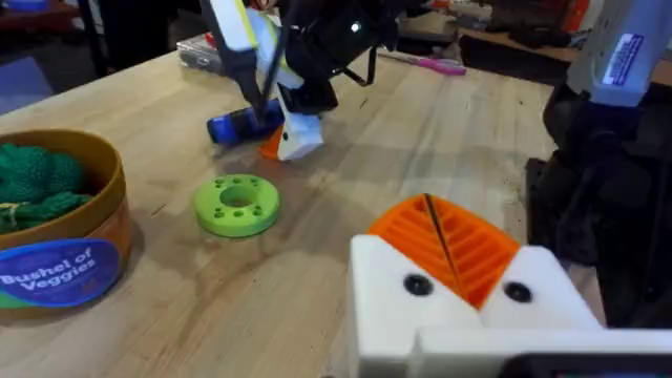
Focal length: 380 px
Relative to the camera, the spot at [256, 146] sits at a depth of 0.531 m.
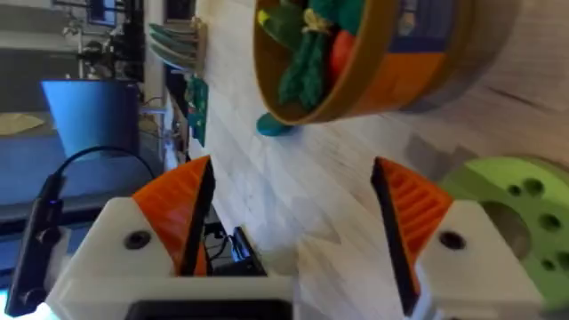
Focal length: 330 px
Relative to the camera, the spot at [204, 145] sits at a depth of 0.852 m.
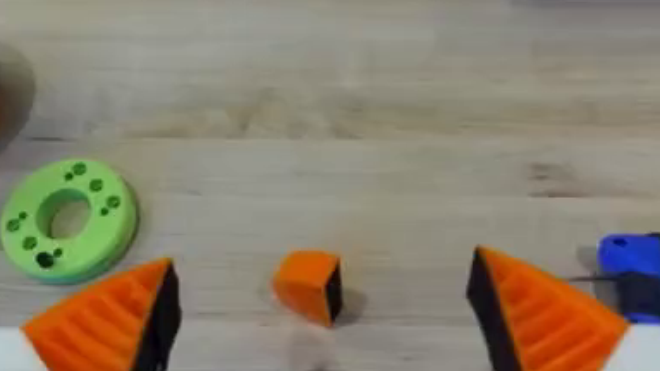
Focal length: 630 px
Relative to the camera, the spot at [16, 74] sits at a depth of 0.501 m.
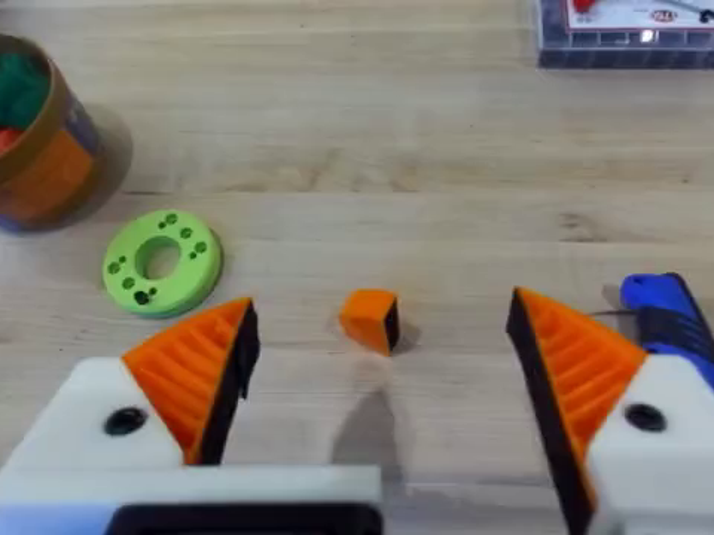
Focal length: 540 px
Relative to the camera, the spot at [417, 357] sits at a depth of 0.404 m.
